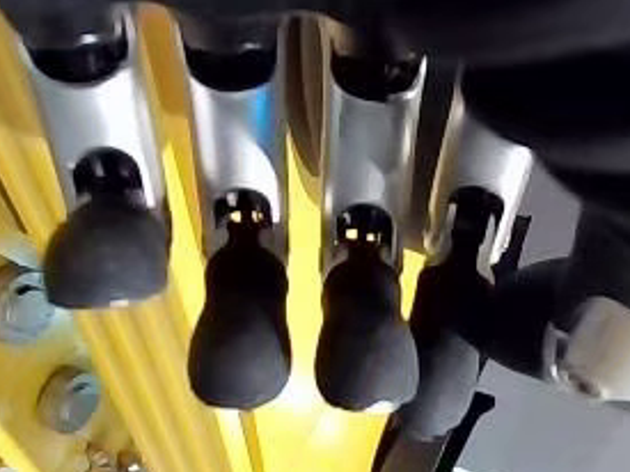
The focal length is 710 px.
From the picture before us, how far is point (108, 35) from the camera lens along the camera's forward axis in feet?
0.334

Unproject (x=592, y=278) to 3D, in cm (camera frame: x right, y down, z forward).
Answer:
(3.6, 0.6, 9.2)

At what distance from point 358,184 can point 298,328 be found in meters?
0.135

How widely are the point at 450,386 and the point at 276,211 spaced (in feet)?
0.140

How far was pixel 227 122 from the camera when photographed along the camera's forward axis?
118mm

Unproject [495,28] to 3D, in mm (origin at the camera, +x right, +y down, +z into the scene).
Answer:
(15, -16, 62)

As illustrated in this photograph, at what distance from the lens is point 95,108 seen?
10.8 cm

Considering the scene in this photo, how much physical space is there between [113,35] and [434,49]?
5.0 centimetres

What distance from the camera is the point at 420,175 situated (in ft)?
0.452

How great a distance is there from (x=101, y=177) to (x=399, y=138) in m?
0.047

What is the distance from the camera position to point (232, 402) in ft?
0.353

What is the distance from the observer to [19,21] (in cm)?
9.7

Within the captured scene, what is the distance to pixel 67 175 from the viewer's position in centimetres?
11.5

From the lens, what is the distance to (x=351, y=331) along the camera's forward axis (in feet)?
0.353

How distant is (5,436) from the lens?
2.541 feet

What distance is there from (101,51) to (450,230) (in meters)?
0.061

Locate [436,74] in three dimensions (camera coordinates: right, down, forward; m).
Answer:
(0.020, -0.026, 0.123)
